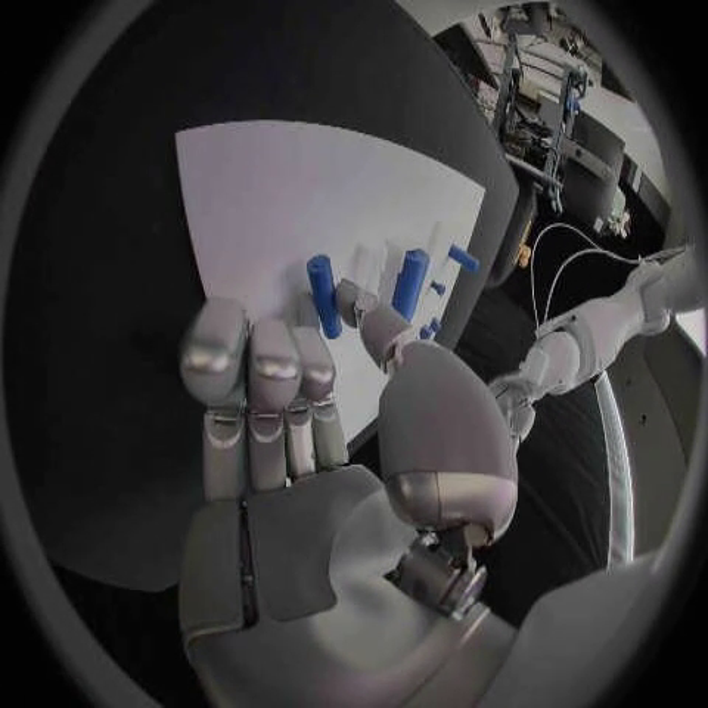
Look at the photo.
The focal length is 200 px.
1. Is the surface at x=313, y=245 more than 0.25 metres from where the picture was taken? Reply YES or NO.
NO
